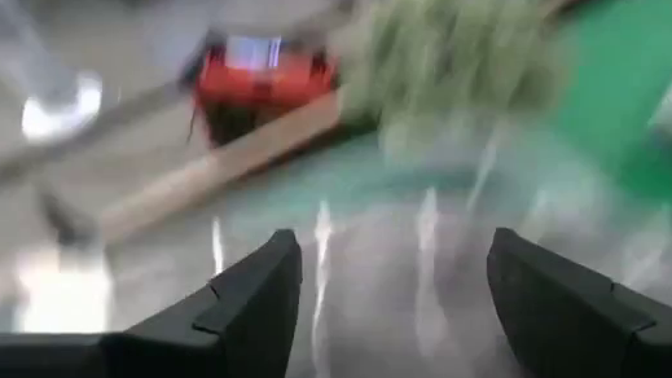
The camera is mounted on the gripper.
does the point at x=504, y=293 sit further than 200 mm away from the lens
No
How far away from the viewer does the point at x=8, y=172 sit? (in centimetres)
151.1 cm
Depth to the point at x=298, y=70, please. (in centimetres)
111.2 cm
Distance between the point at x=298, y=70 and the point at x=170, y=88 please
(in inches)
33.1 in
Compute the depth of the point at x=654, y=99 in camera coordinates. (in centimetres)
34.9 cm
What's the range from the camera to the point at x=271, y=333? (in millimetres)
80 mm
